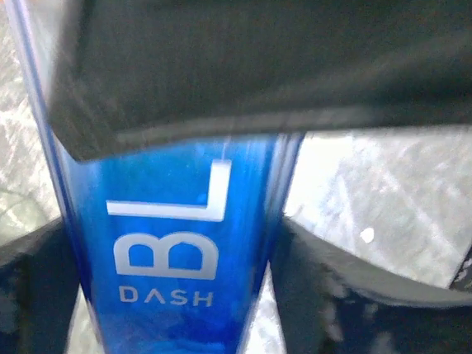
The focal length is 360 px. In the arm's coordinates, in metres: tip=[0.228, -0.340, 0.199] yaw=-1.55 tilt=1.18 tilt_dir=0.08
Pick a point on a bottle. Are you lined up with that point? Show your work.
Bottle: pixel (169, 219)
Spot straight below the gripper: (177, 213)
Error right in the image ≈ 0.010 m (as if seen from straight overhead; perspective puts the point's pixel left of the landing spot)
Error up in the image ≈ -0.011 m
Image right, in the arm's axes = (cos(yaw), sin(yaw)) = (cos(-1.55), sin(-1.55)) = (0.021, -1.000)
Image up, in the arm's axes = (-sin(yaw), cos(yaw)) = (1.000, 0.021)
Move = error right · image right + error up · image up = 0.010 · (0.021, -1.000) + (-0.011) · (1.000, 0.021) = (-0.011, -0.010) m
New position = tip + move = (0.228, -0.340) + (-0.011, -0.010) = (0.217, -0.350) m
Length of the move = √((-0.011)² + (-0.010)²) = 0.015 m
Lined up (within 0.02 m)? 0.015 < 0.02, so yes
